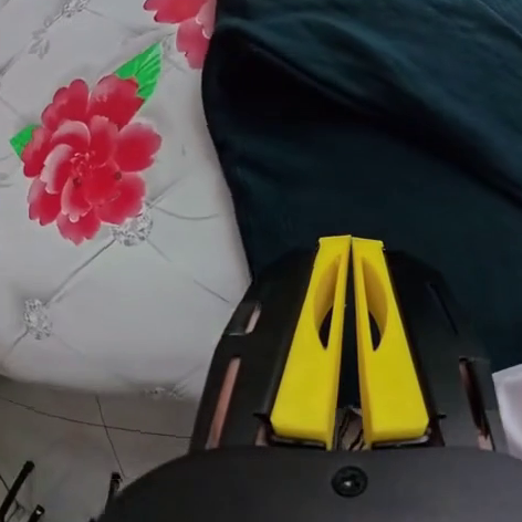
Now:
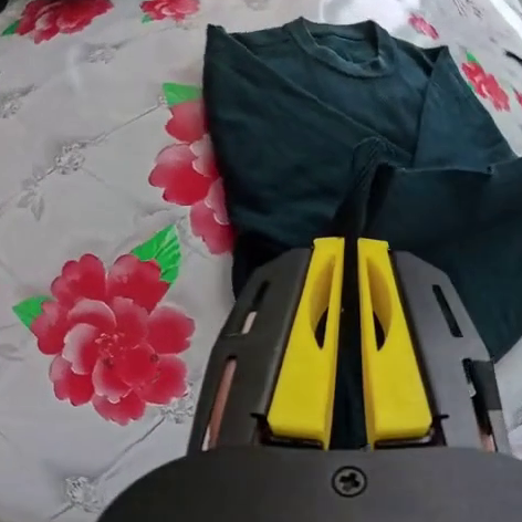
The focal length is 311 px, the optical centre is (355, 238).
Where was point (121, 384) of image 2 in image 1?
[83, 202]
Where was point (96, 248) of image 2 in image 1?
[85, 73]
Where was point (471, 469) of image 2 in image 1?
on the gripper
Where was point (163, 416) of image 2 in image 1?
[114, 237]
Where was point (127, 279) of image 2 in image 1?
[107, 98]
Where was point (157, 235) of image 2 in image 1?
[142, 53]
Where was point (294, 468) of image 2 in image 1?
on the gripper
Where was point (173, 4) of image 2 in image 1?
out of view
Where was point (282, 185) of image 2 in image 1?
out of view
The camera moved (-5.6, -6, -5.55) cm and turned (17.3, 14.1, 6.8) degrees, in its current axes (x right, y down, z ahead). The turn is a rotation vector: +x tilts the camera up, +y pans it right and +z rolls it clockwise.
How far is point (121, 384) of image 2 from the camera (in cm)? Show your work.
In image 1: (83, 202)
Lens distortion: too large to triangulate
Depth by eye ≈ 16.6 cm
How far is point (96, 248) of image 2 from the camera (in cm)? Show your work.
In image 1: (85, 73)
Lens distortion: too large to triangulate
Depth by eye ≈ 18.7 cm
